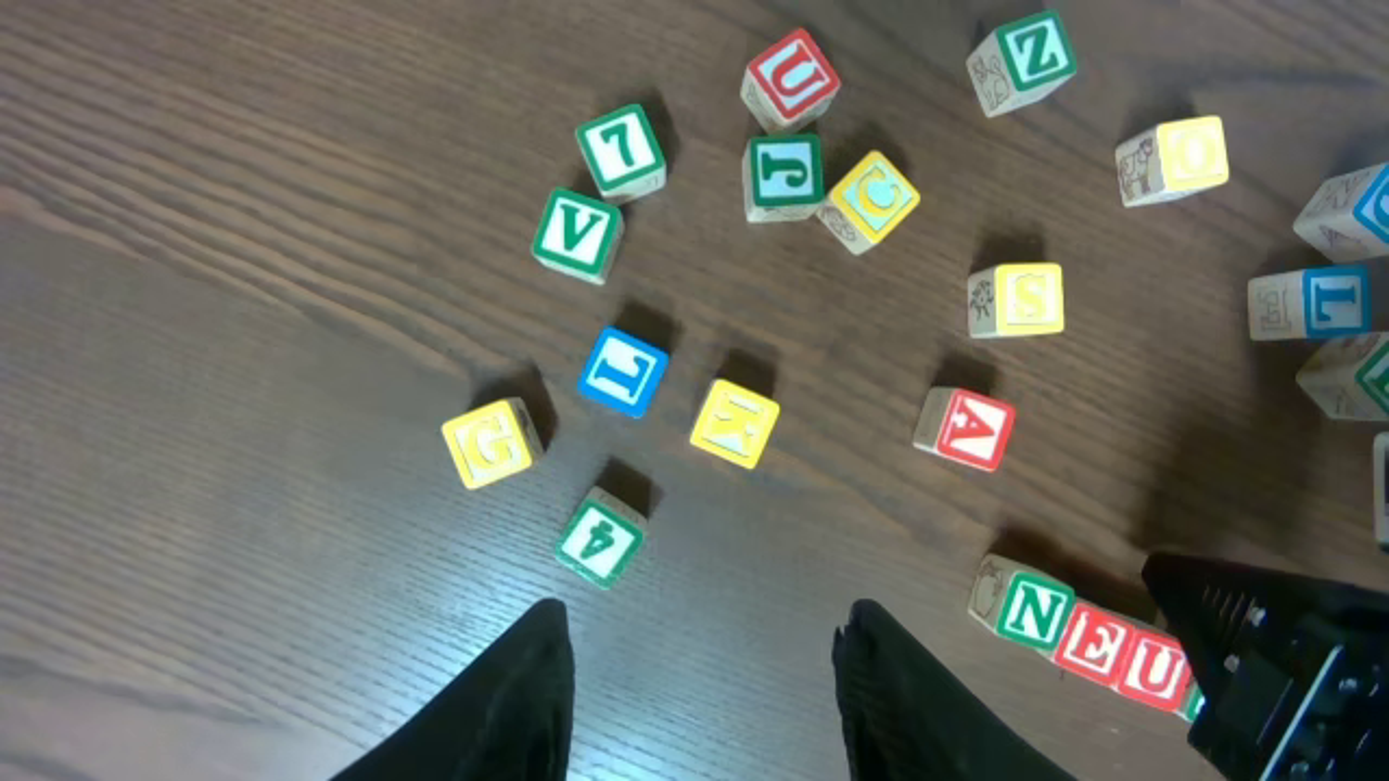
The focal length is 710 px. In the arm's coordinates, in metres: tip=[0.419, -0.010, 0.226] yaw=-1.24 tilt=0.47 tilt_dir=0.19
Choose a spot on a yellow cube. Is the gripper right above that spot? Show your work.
Yellow cube: pixel (734, 421)
Going straight down, the gripper lands at: (662, 466)
Offset right in the picture ~ 0.030 m
Offset up in the picture ~ 0.022 m
Picture right, in the arm's axes = (cos(yaw), sin(yaw)) = (cos(-1.24), sin(-1.24)) = (0.325, -0.946)
Picture up, in the arm's axes = (-sin(yaw), cos(yaw)) = (0.946, 0.325)
Move = offset right * picture right + offset up * picture up = 0.030 * (0.325, -0.946) + 0.022 * (0.946, 0.325) = (0.031, -0.021) m
Target = tip + move = (0.419, -0.010) + (0.031, -0.021) = (0.450, -0.031) m
Distance to move = sqrt(0.031**2 + (-0.021)**2) = 0.037 m
Lined up (within 0.02 m)? 0.037 >= 0.02, so no
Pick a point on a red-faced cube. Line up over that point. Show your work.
Red-faced cube: pixel (788, 79)
Going straight down, the gripper lands at: (662, 466)
Offset right in the picture ~ 0.051 m
Offset up in the picture ~ 0.167 m
Picture right, in the arm's axes = (cos(yaw), sin(yaw)) = (cos(-1.24), sin(-1.24)) = (0.325, -0.946)
Picture up, in the arm's axes = (-sin(yaw), cos(yaw)) = (0.946, 0.325)
Move = offset right * picture right + offset up * picture up = 0.051 * (0.325, -0.946) + 0.167 * (0.946, 0.325) = (0.175, 0.006) m
Target = tip + move = (0.419, -0.010) + (0.175, 0.006) = (0.594, -0.004) m
Distance to move = sqrt(0.175**2 + 0.006**2) = 0.175 m
Lined up to begin with (within 0.02 m)? 0.175 >= 0.02, so no
